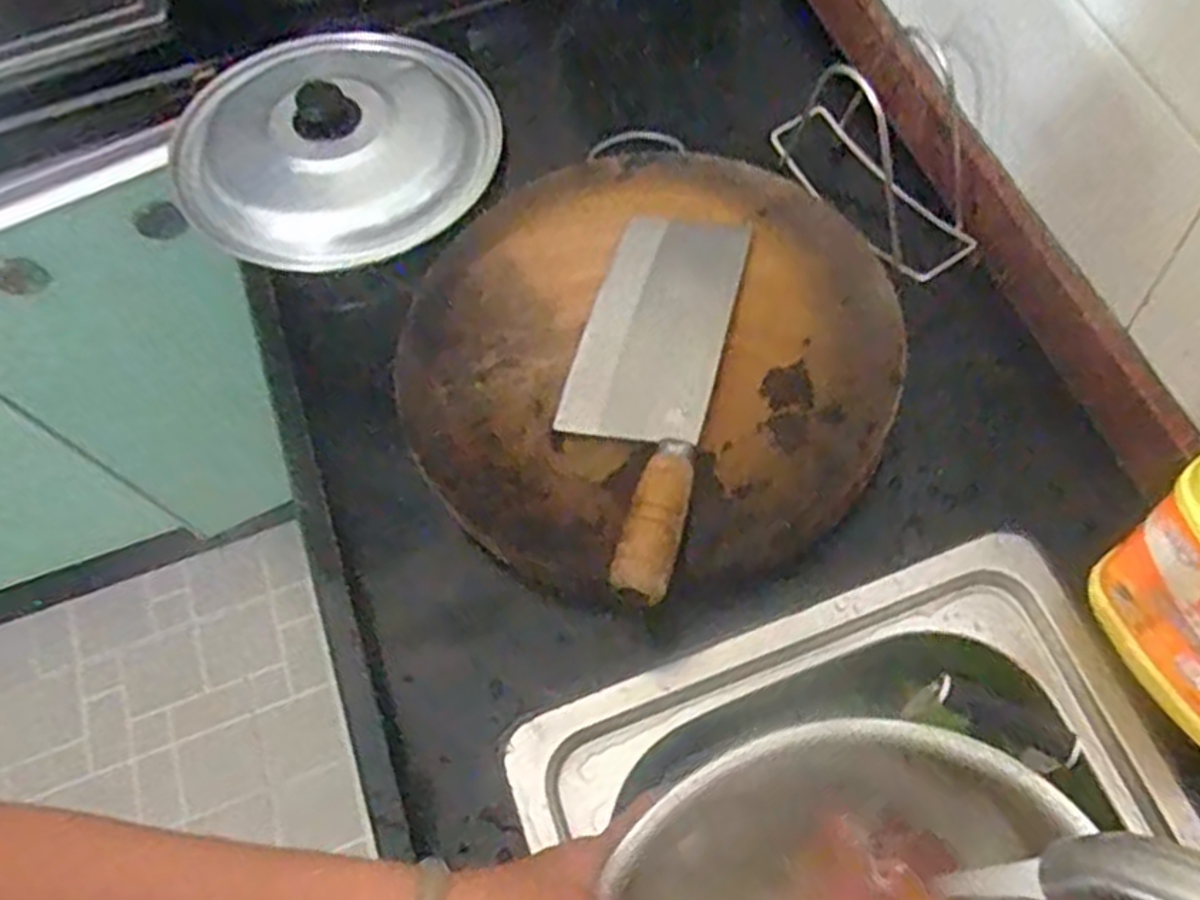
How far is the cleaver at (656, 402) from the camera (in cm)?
59.7
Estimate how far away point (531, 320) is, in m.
0.617
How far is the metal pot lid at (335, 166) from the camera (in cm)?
75.8
